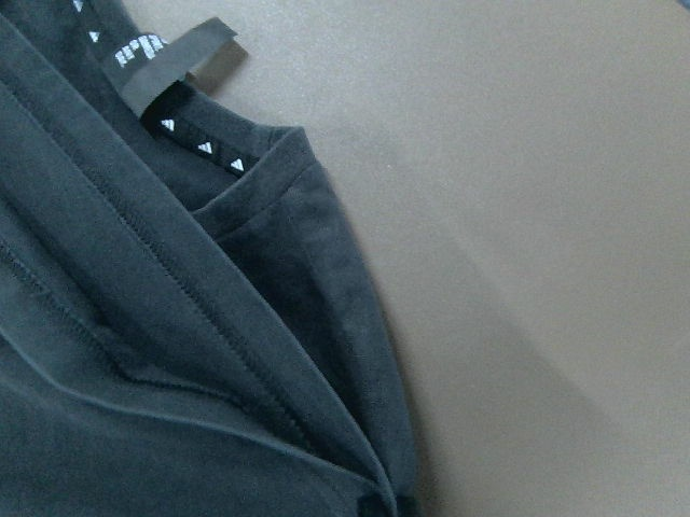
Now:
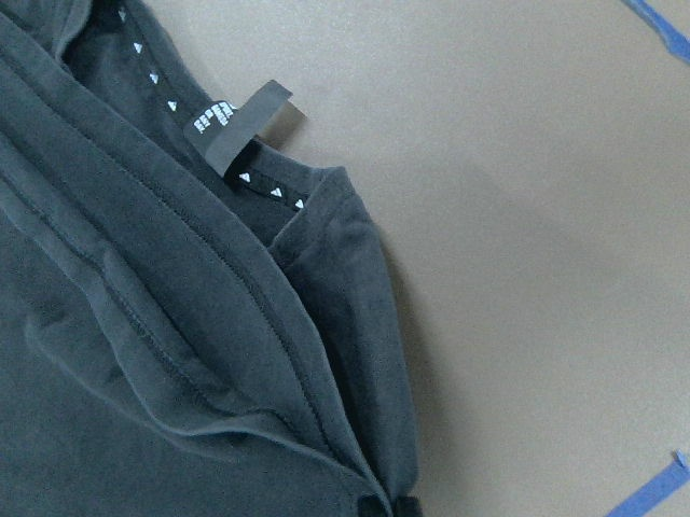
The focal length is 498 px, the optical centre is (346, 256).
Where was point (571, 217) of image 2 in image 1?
[622, 244]
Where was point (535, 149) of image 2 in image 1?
[574, 161]
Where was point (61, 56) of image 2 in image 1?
out of view
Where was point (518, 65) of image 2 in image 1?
[550, 62]
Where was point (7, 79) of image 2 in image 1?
out of view
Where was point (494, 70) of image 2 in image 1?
[522, 68]
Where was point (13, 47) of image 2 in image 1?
out of view
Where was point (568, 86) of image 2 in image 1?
[612, 88]
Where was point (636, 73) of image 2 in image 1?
out of view
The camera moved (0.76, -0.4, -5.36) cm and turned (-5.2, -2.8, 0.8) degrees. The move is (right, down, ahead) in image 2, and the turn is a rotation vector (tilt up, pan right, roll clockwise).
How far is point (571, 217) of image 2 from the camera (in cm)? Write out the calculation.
Same point in image 1: (622, 244)
Lens distortion: small
Corrected for the turn = (622, 244) rotated by (5.2, 2.8, -0.8) degrees = (656, 193)
Disparity in x = 656 - 571 = 85 px
Pixels from centre = 656 - 346 = 310 px
Depth = (focal length * move right - pixels from centre * move ahead) / disparity = (498 * 0.76 - 310 * (-5.36)) / 85 = (378.48 - (-1661.6)) / 85 = 2040.08 / 85 = 24.0 cm
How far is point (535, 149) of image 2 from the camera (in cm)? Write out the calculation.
Same point in image 1: (574, 161)
Lens distortion: small
Corrected for the turn = (574, 161) rotated by (5.2, 2.8, -0.8) degrees = (608, 107)
Disparity in x = 608 - 535 = 73 px
Pixels from centre = 608 - 346 = 262 px
Depth = (focal length * move right - pixels from centre * move ahead) / disparity = (498 * 0.76 - 262 * (-5.36)) / 73 = (378.48 - (-1404.32)) / 73 = 1782.8 / 73 = 24.4 cm
